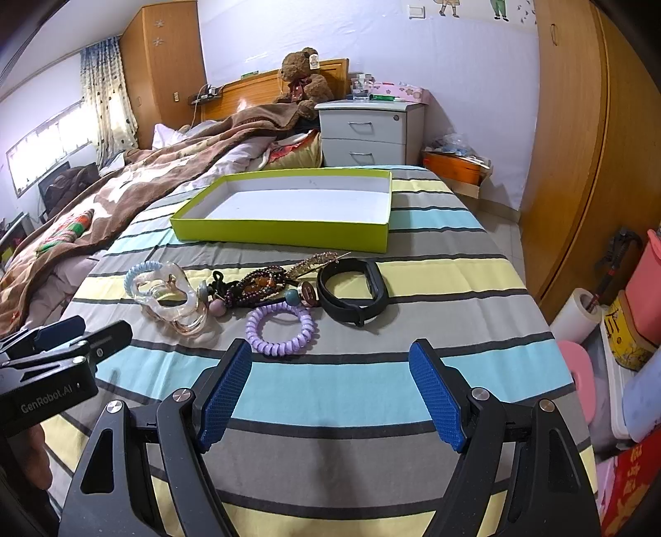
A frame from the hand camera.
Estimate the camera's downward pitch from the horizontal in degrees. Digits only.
41
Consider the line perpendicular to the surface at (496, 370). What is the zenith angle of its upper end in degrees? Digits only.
0
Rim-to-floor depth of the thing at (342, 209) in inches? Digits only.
1.2
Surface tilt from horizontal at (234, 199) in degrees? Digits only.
3
